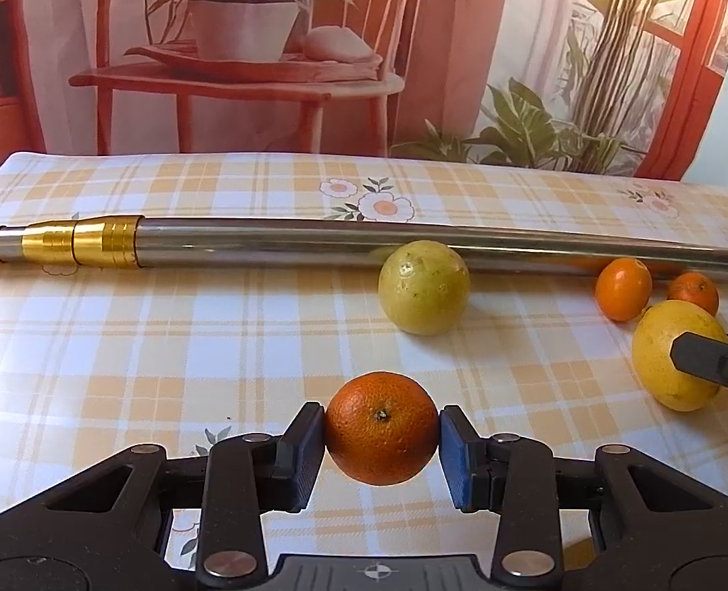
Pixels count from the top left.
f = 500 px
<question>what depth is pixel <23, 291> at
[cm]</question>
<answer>About 23.8 cm.</answer>
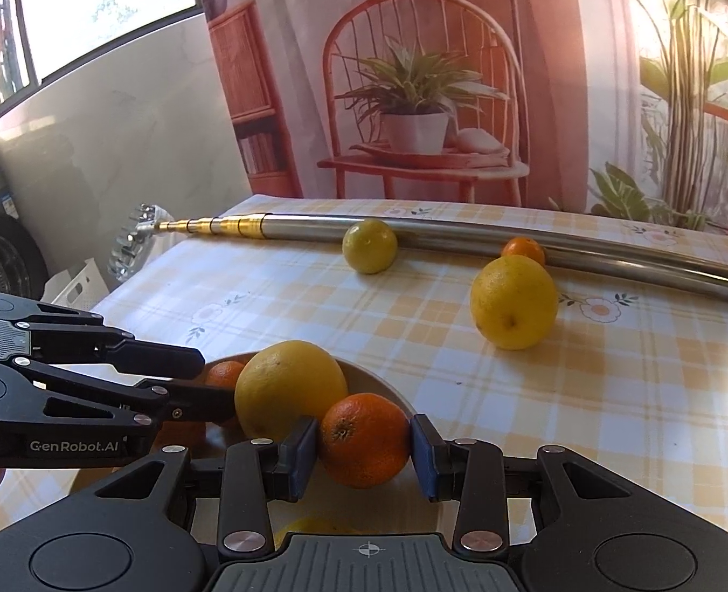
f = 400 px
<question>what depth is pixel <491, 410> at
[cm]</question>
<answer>About 21.0 cm.</answer>
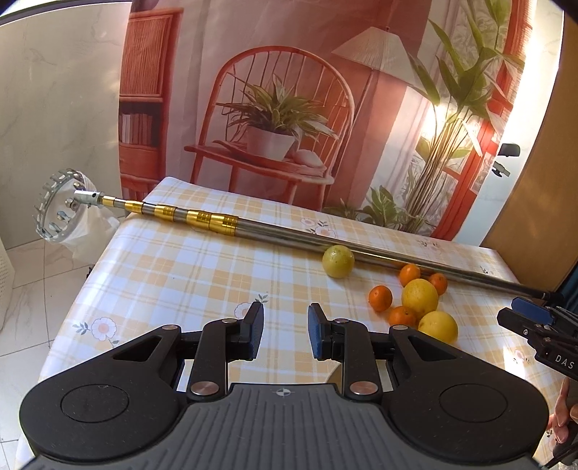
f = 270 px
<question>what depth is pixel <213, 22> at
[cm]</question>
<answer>About 50.1 cm.</answer>
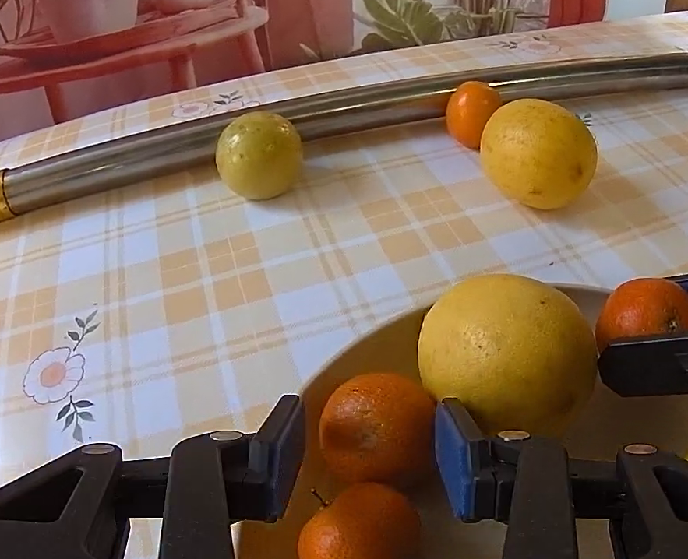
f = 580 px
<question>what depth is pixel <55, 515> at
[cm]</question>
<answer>About 7.8 cm.</answer>
